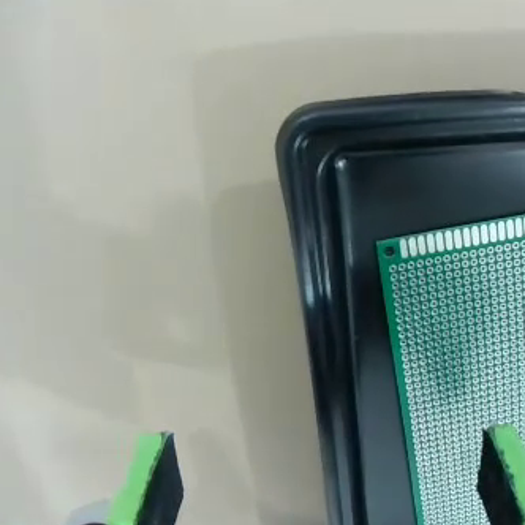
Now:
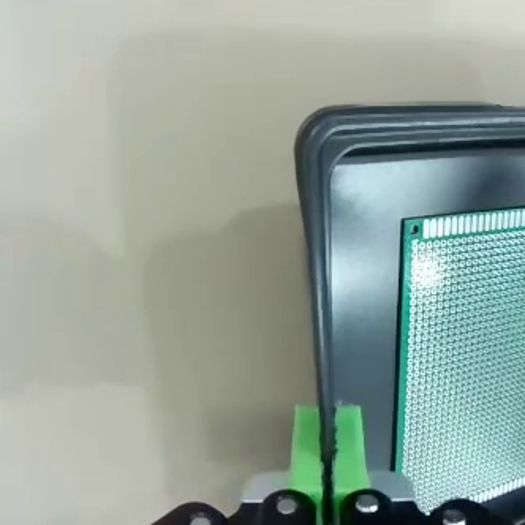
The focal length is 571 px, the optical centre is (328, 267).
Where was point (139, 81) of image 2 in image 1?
[83, 132]
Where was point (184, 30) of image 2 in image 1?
[124, 77]
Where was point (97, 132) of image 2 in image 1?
[46, 183]
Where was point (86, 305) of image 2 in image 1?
[47, 347]
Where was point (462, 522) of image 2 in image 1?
on the gripper
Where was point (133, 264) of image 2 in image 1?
[87, 314]
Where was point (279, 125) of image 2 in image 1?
[230, 180]
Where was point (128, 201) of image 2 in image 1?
[79, 253]
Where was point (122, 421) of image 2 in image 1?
[87, 455]
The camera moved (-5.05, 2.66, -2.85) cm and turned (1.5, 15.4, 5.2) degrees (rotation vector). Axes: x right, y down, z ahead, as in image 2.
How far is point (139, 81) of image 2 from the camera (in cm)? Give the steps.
Match in image 1: (83, 132)
Lens distortion: too large to triangulate
Depth by eye ≈ 14.6 cm
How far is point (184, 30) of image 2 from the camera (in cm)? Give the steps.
Match in image 1: (124, 77)
Lens distortion: too large to triangulate
Depth by eye ≈ 14.6 cm
